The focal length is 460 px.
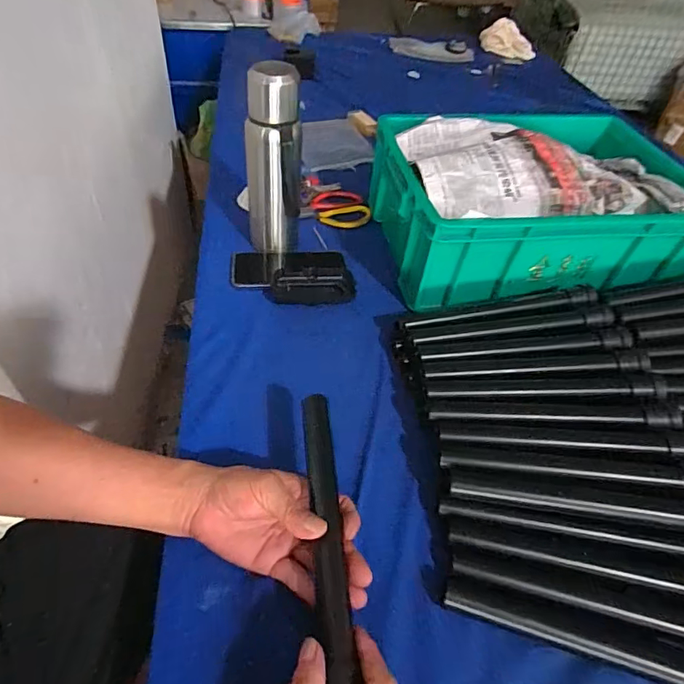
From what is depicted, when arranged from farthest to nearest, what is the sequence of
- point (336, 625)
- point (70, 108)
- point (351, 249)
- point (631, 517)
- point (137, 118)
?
point (137, 118) > point (70, 108) > point (351, 249) > point (631, 517) > point (336, 625)

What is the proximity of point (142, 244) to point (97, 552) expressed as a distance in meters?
0.869

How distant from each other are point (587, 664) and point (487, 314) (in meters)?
0.347

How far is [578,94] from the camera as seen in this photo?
124.8 cm

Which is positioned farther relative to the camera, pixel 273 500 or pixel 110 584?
pixel 110 584

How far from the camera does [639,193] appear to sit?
2.105 feet

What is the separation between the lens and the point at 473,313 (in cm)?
57.7

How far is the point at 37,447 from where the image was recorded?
0.352m

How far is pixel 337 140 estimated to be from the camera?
0.941 m

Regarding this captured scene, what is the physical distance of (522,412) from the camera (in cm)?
48.4

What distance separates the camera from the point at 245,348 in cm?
56.8

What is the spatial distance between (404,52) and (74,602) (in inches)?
57.90

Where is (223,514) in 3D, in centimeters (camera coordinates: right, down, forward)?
(-9.7, 14.1, 37.3)

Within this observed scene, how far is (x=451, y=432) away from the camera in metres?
0.466

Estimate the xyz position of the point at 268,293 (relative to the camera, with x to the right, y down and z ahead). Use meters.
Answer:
(-0.101, -0.066, 0.626)

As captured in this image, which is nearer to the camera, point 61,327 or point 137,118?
point 61,327

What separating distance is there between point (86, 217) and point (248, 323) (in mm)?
519

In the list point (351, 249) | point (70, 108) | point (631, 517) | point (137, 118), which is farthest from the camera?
point (137, 118)

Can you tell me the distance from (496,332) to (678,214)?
259 millimetres

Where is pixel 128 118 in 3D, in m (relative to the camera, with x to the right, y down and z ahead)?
(-0.508, -0.531, 1.069)

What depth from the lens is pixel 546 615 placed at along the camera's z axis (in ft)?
1.248

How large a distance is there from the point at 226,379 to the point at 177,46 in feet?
4.700

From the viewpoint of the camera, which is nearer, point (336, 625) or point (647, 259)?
point (336, 625)
